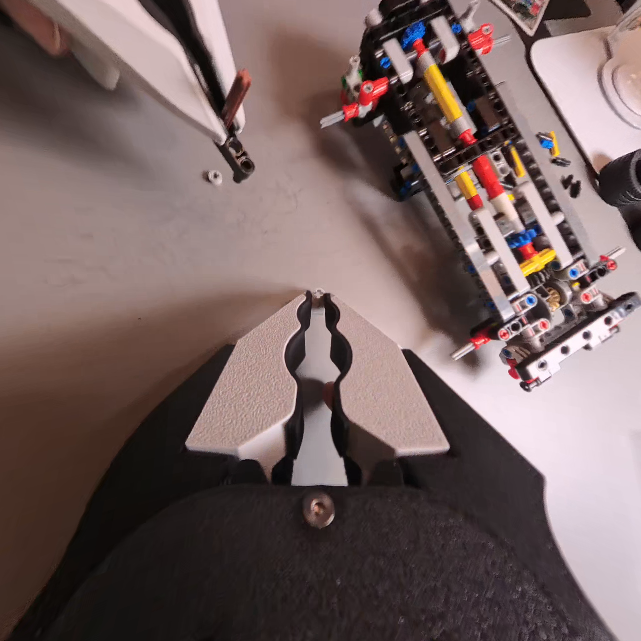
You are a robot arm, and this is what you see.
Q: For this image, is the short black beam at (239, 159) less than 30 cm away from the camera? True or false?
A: true
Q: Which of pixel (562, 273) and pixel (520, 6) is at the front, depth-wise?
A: It looks like pixel (562, 273) is nearer.
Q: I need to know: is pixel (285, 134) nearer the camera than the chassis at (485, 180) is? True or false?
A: false
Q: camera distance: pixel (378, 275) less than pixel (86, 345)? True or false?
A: false
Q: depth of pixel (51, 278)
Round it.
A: 13 cm.
